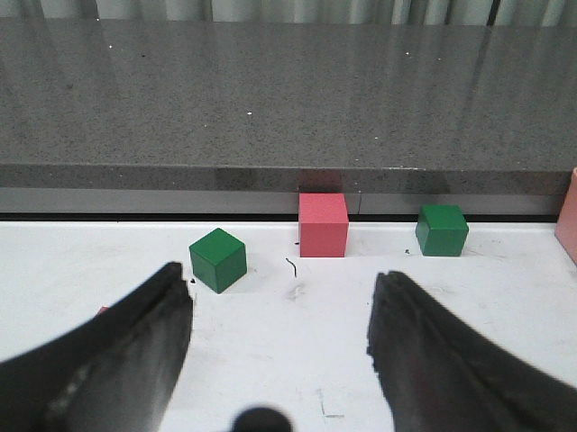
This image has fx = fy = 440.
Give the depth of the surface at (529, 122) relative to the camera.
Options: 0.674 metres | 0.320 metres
0.674 metres

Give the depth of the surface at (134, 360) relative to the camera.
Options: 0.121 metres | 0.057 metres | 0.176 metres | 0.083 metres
0.083 metres

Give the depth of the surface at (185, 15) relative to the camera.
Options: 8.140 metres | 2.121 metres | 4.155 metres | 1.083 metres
1.083 metres

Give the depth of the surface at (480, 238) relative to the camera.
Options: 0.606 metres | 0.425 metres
0.606 metres

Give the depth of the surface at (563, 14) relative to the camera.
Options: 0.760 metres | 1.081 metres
1.081 metres

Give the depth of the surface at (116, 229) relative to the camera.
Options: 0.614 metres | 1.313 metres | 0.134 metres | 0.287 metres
0.614 metres

